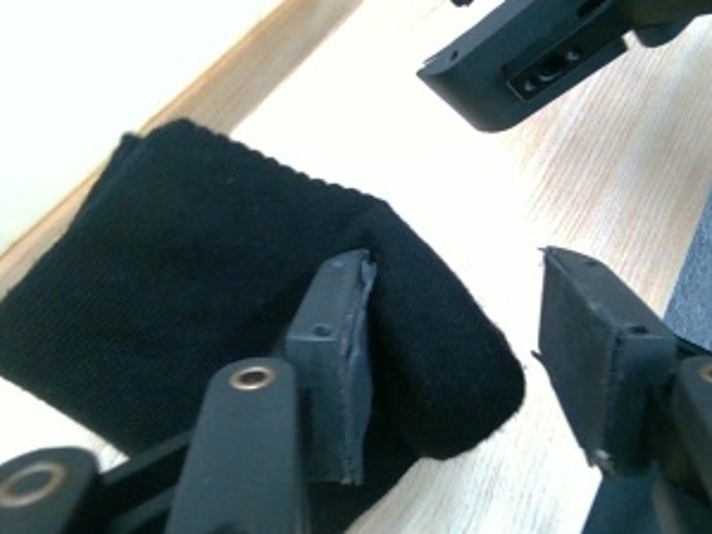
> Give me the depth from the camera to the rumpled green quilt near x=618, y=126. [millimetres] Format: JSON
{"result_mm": null}
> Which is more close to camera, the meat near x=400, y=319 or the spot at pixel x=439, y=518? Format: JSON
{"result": null}
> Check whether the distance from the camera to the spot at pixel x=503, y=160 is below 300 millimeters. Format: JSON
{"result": true}
